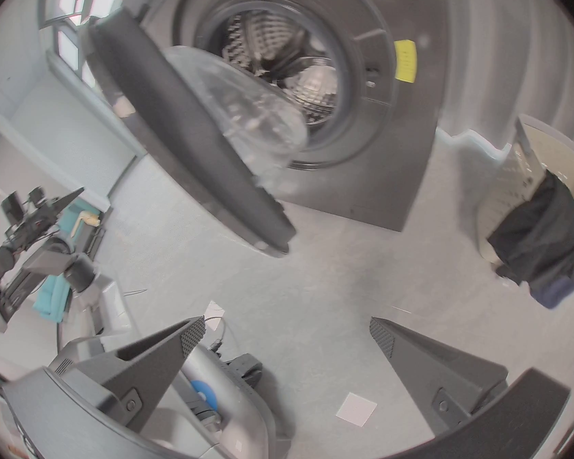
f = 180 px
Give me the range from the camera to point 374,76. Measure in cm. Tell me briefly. Looking through the camera, point 374,76 is about 18.1 cm away.
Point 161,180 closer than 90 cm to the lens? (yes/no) no
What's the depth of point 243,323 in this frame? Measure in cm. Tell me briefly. The depth of point 243,323 is 57.6 cm.
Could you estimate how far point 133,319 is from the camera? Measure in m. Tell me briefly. In this image, the depth of point 133,319 is roughly 0.811 m.
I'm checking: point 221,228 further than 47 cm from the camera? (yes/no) yes
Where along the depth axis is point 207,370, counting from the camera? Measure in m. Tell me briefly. Seen from the camera, point 207,370 lies at a depth of 0.334 m.
